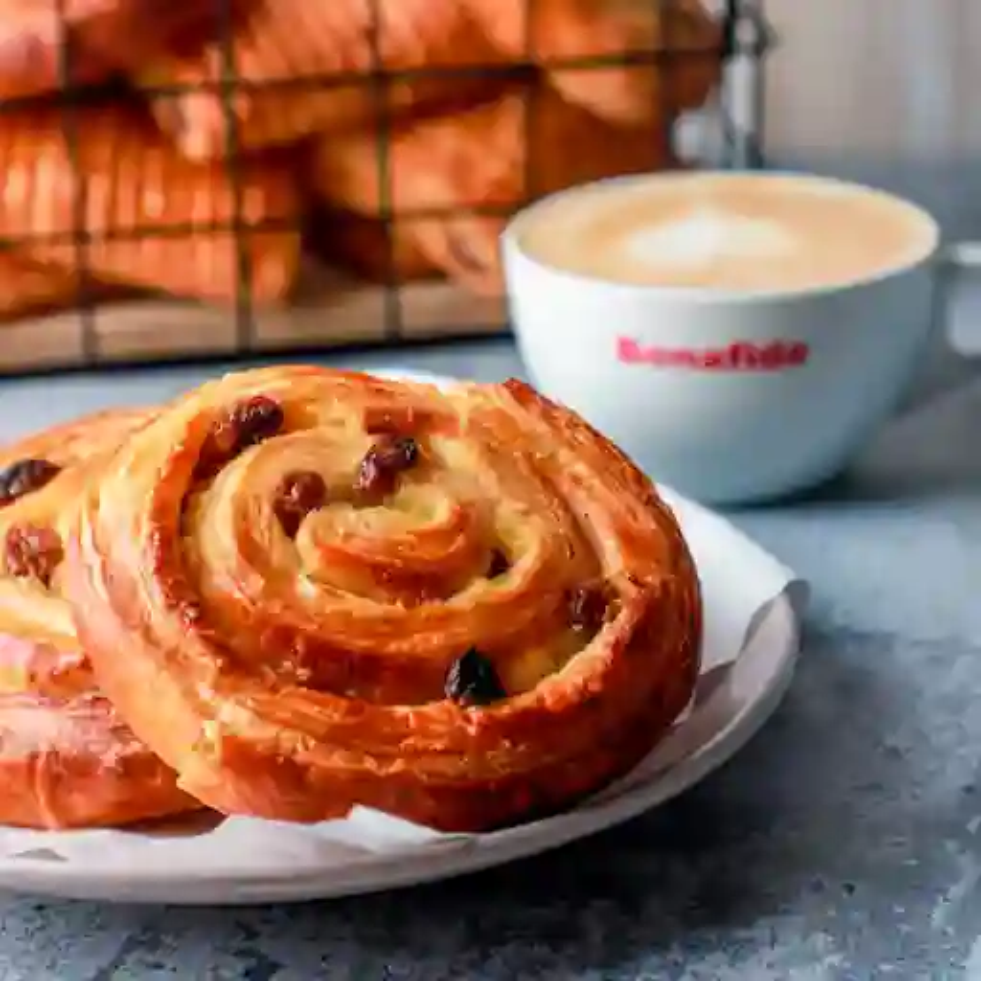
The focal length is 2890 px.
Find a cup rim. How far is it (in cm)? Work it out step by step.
Position in the image: (730, 292)
Opposite edges: (501, 238), (941, 238)
Size in the image = 941 - 501 = 440 px
Actual size ≈ 10.0 cm
Distance = focal length · actual size / size in the image = 2890 · 10.0 / 440 = 65.7 cm
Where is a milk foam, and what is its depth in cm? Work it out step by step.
Position in the image: (707, 240)
Opposite edges: (621, 246), (796, 236)
Size in the image = √((796 - 621)² + (246 - 236)²) = 175 px
Actual size ≈ 3.9 cm
Distance = focal length · actual size / size in the image = 2890 · 3.9 / 175 = 64.4 cm
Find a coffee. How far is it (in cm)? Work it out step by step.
Position in the image: (725, 230)
Opposite edges: (518, 230), (932, 234)
Size in the image = √((932 - 518)² + (234 - 230)²) = 414 px
Actual size ≈ 9.4 cm
Distance = focal length · actual size / size in the image = 2890 · 9.4 / 414 = 65.6 cm
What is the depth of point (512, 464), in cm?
52.5
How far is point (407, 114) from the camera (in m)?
0.725
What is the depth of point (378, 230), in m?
0.744
